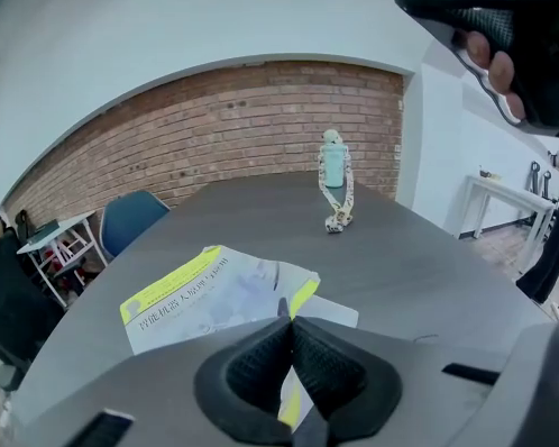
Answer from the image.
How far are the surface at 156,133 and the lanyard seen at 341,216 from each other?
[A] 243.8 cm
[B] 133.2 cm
B

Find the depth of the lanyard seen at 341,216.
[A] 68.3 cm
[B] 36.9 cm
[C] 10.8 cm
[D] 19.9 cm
B

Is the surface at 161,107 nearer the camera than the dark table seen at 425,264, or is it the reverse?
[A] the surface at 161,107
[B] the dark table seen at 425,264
B

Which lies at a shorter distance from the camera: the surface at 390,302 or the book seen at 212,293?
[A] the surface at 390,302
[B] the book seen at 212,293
A

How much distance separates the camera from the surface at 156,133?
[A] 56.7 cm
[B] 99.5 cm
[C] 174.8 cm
B

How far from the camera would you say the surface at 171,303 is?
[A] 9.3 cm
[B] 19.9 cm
B

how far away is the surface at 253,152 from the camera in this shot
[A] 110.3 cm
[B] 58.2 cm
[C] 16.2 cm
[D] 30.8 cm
A

